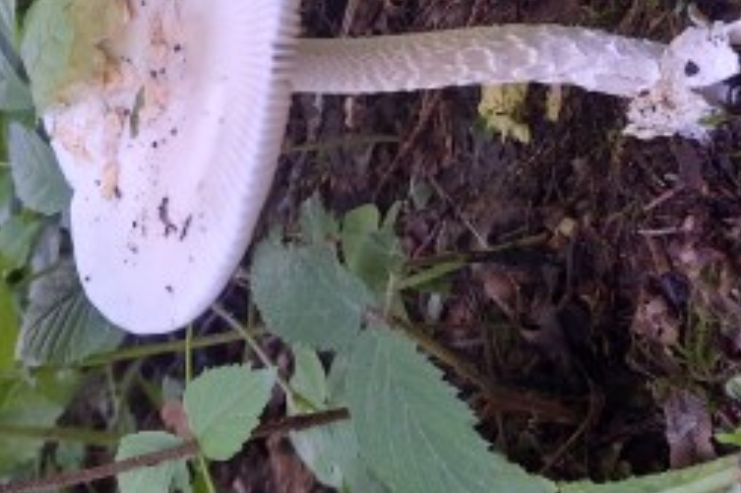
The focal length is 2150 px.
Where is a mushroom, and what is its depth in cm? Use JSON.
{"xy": [243, 66], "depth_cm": 37.3}
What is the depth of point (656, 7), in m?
0.41
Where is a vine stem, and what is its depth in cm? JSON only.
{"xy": [57, 485], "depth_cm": 41.1}
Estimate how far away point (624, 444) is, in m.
0.42
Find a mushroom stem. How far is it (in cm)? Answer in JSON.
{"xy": [476, 60], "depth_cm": 40.5}
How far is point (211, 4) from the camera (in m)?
0.39
